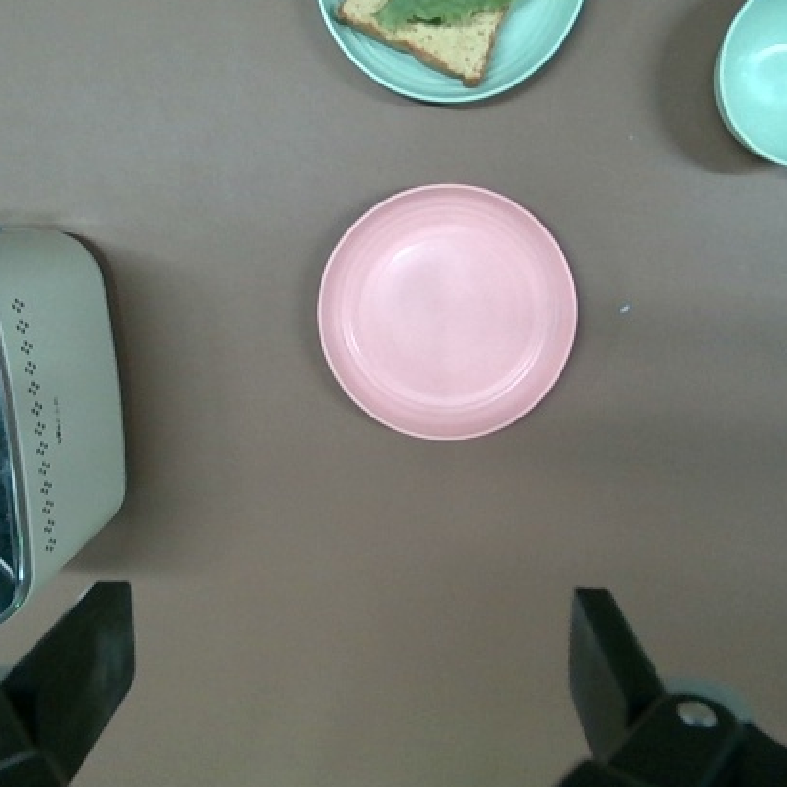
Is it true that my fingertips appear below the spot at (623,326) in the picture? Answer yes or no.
yes
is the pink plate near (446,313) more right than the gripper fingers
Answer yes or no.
yes
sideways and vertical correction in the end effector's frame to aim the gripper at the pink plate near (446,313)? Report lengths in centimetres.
4.7 right, 5.1 up
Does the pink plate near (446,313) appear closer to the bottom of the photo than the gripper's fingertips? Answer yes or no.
no
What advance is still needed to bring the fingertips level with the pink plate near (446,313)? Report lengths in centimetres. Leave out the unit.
43.6
